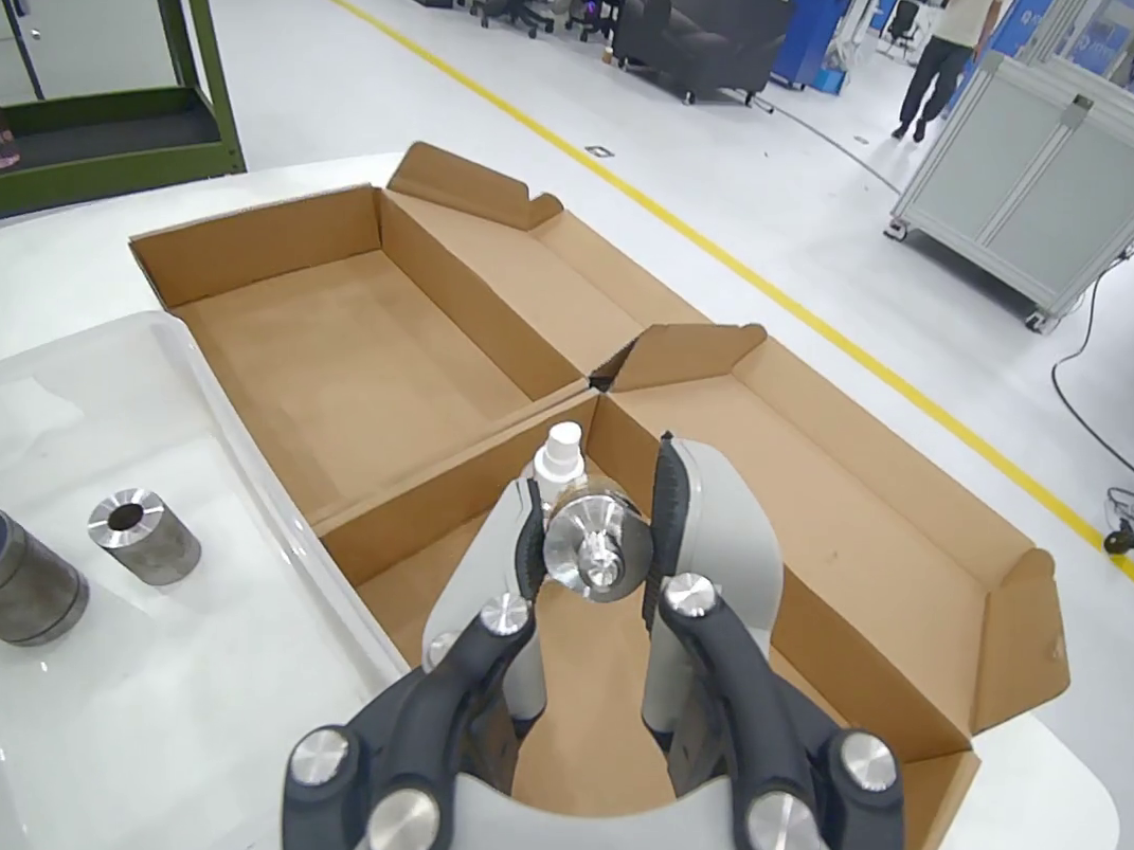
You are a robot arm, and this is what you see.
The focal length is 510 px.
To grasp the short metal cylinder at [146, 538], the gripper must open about 4.0 centimeters.
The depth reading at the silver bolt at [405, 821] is 5.6 centimeters.
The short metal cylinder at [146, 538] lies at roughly 26.6 centimeters from the camera.
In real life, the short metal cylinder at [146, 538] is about 6.0 centimeters long.
